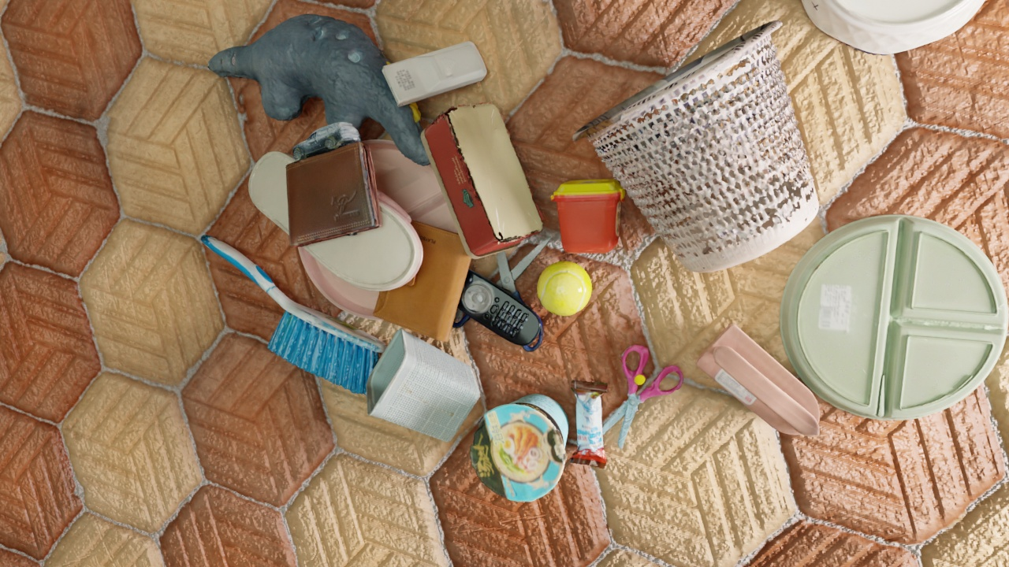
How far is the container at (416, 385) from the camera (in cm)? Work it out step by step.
Opposite edges: (375, 364), (468, 415)
Actual span across the view ~ 12.9 cm
Span in pixels = sqrt((468 - 375)**2 + (415 - 364)**2) = 106 px
Focal length ~ 720 px
Distance = focal length * actual span / span in pixels = 720 * 12.9 / 106 = 87.6 cm
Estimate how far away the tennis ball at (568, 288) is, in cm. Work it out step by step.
Opposite edges: (536, 288), (592, 288)
Actual span across the view ~ 6.7 cm
Span in pixels = 592 - 536 = 56 px
Distance = focal length * actual span / span in pixels = 720 * 6.7 / 56 = 86.1 cm
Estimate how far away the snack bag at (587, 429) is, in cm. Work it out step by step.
Opposite edges: (589, 381), (588, 465)
Actual span across the view ~ 10.2 cm
Span in pixels = sqrt((589 - 588)**2 + (465 - 381)**2) = 84 px
Distance = focal length * actual span / span in pixels = 720 * 10.2 / 84 = 87.4 cm
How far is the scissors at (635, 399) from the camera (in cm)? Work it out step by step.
Opposite edges: (670, 366), (604, 433)
Actual span across the view ~ 11.4 cm
Span in pixels = sqrt((670 - 604)**2 + (433 - 366)**2) = 94 px
Distance = focal length * actual span / span in pixels = 720 * 11.4 / 94 = 87.3 cm
